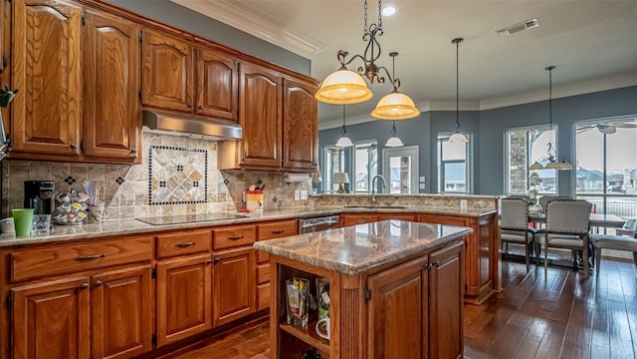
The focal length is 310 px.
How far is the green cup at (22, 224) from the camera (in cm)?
178.8
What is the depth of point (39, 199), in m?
2.053
